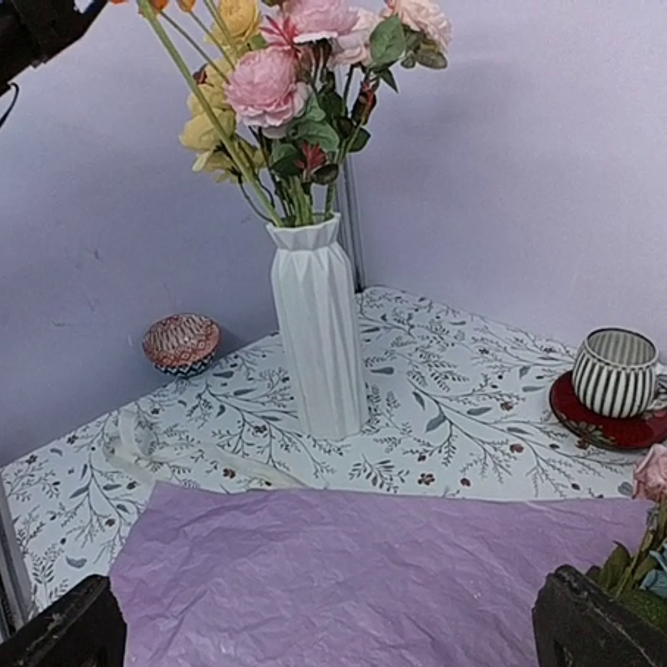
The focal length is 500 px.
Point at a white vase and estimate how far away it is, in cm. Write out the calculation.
Position in the image: (312, 272)
Edge pixels: (281, 335), (357, 324)
Apparent size = √((357 - 281)² + (335 - 324)²) = 77 px
Actual size ≈ 7.5 cm
Depth = focal length · actual size / apparent size = 500 · 7.5 / 77 = 48.7 cm
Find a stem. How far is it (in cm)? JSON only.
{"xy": [229, 147], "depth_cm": 44.0}
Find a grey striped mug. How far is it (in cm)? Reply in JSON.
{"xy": [622, 381], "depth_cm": 44.8}
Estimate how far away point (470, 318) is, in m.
0.753
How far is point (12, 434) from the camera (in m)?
0.631
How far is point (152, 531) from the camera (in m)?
0.453
